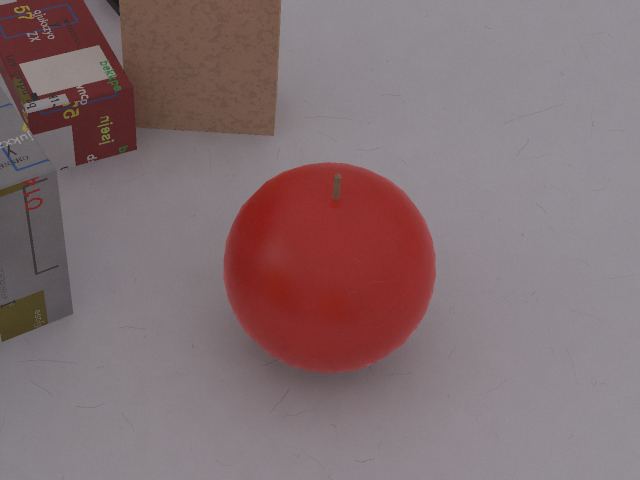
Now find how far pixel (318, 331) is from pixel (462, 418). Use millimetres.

71 mm

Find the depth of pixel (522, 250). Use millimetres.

556 mm

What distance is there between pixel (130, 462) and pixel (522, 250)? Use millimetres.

188 mm

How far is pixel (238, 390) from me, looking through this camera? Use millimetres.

497 mm

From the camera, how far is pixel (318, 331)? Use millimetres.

462 mm

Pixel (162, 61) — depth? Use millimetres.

566 mm

